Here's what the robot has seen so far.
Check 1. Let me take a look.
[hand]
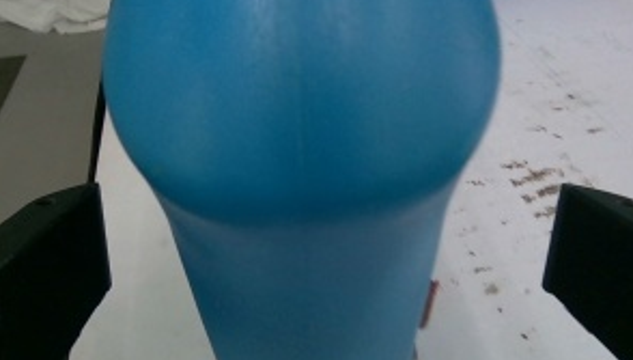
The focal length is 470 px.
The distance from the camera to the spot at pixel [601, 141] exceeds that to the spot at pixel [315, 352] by 7.9 inches.
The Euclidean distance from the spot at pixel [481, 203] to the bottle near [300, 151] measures 8.5 inches.
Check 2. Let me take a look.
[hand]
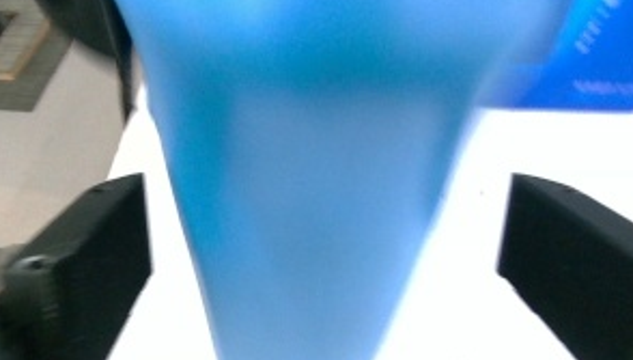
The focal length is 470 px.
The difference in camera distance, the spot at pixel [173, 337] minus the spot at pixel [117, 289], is 7.0 inches.
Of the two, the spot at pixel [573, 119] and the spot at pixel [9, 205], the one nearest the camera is the spot at pixel [573, 119].
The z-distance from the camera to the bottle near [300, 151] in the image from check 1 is 1.8 inches.
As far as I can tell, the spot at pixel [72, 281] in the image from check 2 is 2.6 inches from the camera.
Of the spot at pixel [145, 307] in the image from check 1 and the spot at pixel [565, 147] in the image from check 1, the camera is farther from the spot at pixel [565, 147] in the image from check 1.
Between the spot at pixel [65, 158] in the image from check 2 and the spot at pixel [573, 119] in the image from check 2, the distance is 45.4 inches.
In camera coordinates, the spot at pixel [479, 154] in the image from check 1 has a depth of 10.6 inches.
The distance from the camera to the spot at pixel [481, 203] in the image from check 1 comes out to 9.6 inches.
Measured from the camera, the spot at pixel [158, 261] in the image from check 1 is 8.8 inches away.
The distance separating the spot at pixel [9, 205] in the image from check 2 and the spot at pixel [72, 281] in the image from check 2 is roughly 48.6 inches.
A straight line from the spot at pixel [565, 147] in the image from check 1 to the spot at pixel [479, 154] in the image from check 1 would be 1.9 inches long.
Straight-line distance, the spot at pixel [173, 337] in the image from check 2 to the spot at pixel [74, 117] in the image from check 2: 45.9 inches.
